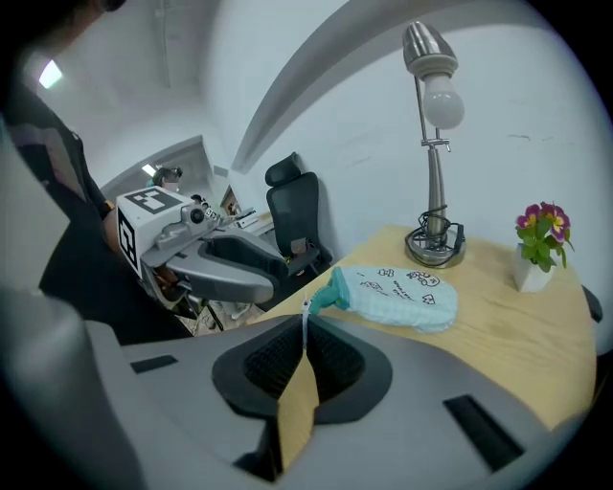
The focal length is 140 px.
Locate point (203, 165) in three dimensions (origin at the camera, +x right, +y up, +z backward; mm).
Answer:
(-2568, 1988, -2936)

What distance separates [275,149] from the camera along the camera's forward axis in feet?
3.326

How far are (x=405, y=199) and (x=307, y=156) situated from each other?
61.1 cm

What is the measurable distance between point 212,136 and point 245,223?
145.0 centimetres

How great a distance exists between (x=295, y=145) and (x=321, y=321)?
3.332 ft

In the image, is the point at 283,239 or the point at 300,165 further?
the point at 283,239

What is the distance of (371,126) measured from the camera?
1.497ft

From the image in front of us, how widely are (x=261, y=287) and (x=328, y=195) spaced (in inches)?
33.09

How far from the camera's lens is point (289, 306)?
0.303m

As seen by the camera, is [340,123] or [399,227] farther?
[340,123]

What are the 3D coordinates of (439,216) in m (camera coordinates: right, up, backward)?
(0.286, 0.058, -0.241)

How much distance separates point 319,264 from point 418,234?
64.8cm

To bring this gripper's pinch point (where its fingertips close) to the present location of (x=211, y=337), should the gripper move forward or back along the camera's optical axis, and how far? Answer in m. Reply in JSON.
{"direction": "back", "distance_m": 0.048}

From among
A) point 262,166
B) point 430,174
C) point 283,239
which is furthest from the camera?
point 262,166

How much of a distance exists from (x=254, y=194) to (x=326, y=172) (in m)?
1.419

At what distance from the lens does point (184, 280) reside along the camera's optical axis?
119 millimetres

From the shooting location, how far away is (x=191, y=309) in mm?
145

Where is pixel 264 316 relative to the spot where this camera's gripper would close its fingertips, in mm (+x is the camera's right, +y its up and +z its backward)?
(-83, -109, -190)

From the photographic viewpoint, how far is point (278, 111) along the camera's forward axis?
0.747m

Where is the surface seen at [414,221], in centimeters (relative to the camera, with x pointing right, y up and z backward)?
(46.2, 9.4, -52.4)

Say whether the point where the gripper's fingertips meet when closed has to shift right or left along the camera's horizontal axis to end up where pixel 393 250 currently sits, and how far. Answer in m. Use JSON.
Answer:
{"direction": "right", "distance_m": 0.245}

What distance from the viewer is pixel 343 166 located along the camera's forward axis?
2.194 ft

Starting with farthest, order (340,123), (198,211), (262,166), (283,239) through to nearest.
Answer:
1. (262,166)
2. (283,239)
3. (340,123)
4. (198,211)

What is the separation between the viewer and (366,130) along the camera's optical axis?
481 mm

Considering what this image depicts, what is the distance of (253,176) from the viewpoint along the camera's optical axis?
63.52 inches

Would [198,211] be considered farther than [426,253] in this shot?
No

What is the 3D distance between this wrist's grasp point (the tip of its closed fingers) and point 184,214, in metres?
0.156
